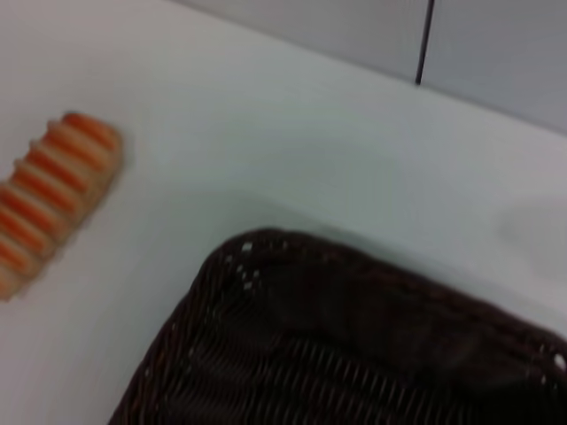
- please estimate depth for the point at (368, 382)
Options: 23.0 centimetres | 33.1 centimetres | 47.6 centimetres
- 33.1 centimetres
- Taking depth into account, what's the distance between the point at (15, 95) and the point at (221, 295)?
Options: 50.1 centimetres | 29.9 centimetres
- 29.9 centimetres
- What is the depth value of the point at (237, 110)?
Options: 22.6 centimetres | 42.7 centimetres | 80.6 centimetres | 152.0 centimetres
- 42.7 centimetres
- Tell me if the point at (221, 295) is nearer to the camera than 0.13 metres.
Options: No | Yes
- No
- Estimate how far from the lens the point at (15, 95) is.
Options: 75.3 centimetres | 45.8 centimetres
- 45.8 centimetres
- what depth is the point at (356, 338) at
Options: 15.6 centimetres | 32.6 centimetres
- 32.6 centimetres
